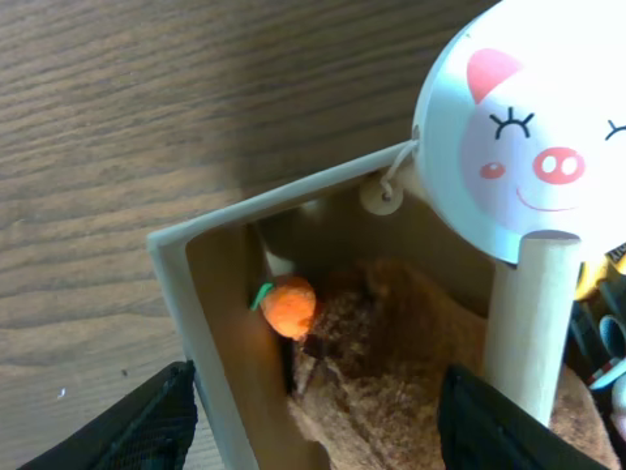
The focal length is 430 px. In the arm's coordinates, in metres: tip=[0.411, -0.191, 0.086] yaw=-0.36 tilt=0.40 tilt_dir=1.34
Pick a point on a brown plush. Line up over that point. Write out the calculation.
Brown plush: at (387, 364)
Spot straight below the gripper: (316, 329)
Error right in the picture ≈ 0.021 m
Error up in the picture ≈ -0.006 m
Picture right, in the arm's axes = (cos(yaw), sin(yaw)) = (cos(-0.36), sin(-0.36)) = (0.936, -0.352)
Picture up, in the arm's axes = (-sin(yaw), cos(yaw)) = (0.352, 0.936)
Move = error right · picture right + error up · picture up = 0.021 · (0.936, -0.352) + (-0.006) · (0.352, 0.936) = (0.018, -0.013) m
New position = tip + move = (0.411, -0.191) + (0.018, -0.013) = (0.429, -0.204) m
Length of the move = √(0.018² + (-0.013)²) = 0.022 m
Lined up already (within 0.02 m)? 0.022 ≥ 0.02, so no
